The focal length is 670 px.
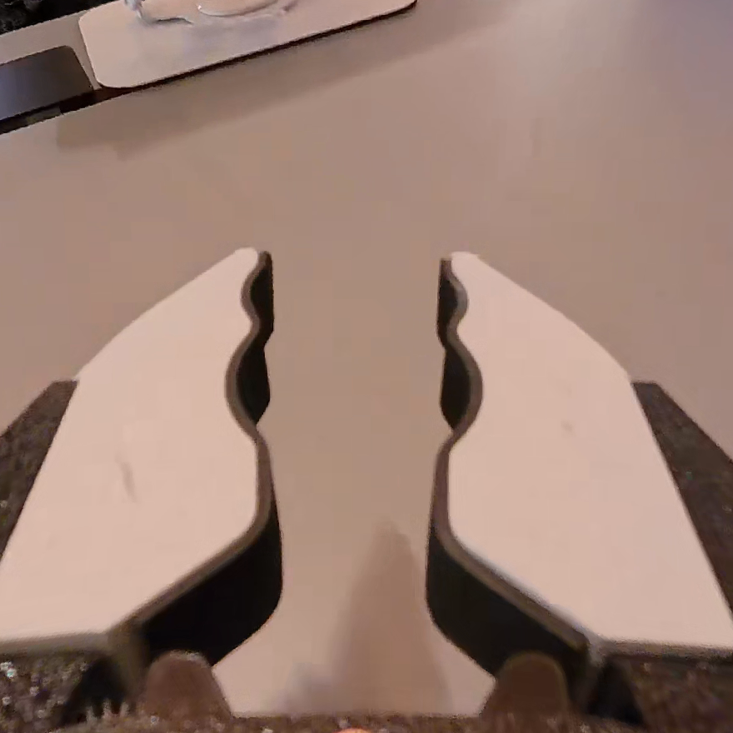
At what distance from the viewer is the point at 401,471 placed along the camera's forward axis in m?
0.208

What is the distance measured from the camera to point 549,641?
2.64 inches

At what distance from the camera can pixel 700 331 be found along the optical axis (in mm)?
229

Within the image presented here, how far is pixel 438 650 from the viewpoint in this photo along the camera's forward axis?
173mm

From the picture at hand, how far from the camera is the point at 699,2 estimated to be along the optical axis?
1.295 feet

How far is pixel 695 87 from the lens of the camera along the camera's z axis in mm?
333

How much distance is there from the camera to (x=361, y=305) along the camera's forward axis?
257 mm
